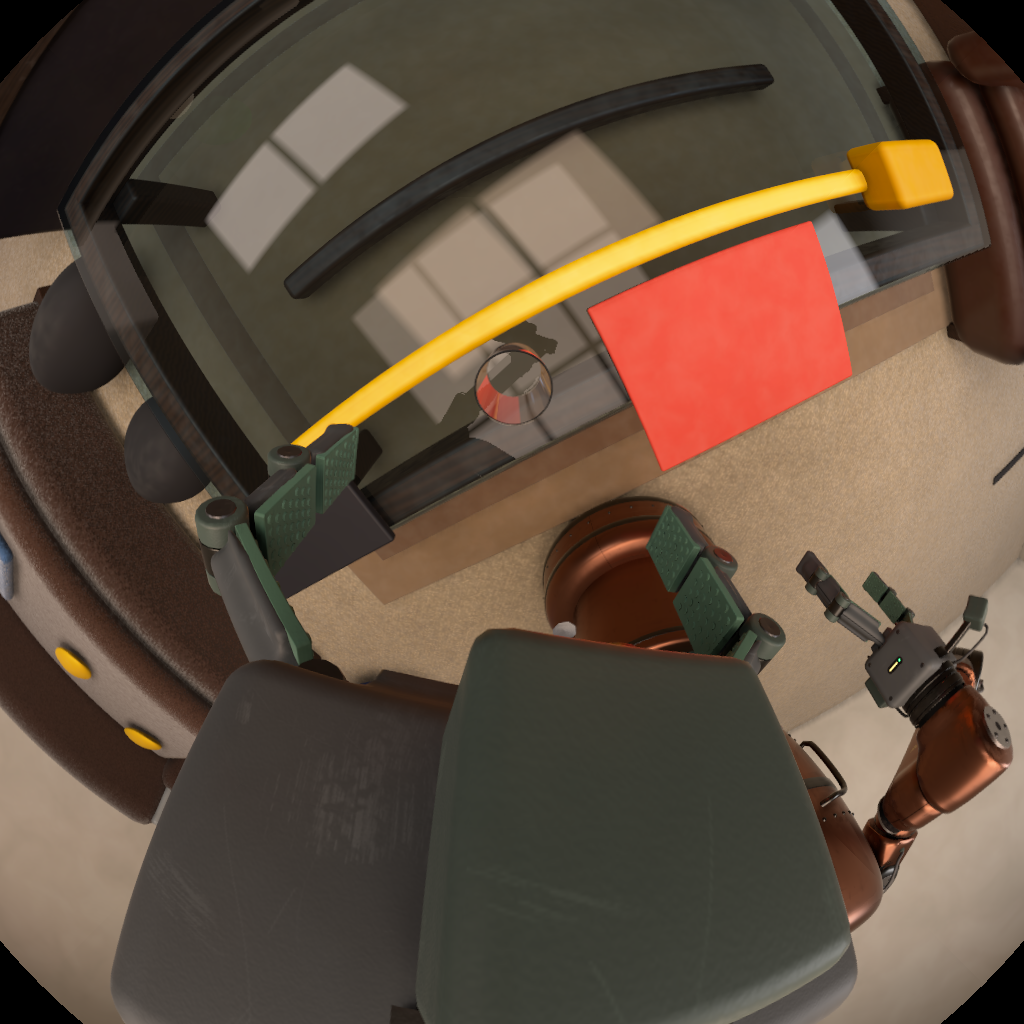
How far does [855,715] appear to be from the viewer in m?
1.672

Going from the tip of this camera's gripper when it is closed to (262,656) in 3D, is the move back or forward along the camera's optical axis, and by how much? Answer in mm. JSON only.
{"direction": "back", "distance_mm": 105}

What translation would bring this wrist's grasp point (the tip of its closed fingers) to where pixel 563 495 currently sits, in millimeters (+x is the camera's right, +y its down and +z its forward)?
(135, -34, 877)

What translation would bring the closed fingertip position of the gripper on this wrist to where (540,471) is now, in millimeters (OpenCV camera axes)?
(71, -92, 834)

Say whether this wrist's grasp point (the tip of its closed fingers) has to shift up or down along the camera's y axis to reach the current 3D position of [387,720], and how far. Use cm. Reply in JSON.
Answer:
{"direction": "down", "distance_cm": 3.5}

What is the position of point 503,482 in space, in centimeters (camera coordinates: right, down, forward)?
(-2.2, -7.5, 102.3)

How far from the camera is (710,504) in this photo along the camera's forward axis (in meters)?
1.079

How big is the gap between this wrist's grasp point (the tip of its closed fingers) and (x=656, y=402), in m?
0.374

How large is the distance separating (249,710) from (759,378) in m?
0.584

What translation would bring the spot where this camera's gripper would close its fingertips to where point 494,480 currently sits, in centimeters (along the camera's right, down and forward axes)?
(-4.5, -7.0, 84.8)

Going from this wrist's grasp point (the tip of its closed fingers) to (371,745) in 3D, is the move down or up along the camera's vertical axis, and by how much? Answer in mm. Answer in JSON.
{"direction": "down", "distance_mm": 36}

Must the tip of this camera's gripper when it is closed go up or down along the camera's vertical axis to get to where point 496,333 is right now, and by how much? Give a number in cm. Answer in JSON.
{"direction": "up", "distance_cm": 19.0}

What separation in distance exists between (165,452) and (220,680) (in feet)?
2.501

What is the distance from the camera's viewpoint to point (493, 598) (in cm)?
125.6

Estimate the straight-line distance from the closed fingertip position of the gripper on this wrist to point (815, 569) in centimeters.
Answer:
34.1

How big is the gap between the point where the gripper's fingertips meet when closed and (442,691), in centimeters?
12.3

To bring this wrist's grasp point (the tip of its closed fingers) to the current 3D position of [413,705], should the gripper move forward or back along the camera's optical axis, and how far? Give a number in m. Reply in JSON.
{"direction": "back", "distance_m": 0.126}

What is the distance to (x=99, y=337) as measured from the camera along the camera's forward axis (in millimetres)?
553

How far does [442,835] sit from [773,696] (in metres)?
2.334

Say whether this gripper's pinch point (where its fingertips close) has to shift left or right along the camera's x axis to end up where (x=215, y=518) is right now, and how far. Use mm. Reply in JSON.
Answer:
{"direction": "left", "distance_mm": 77}
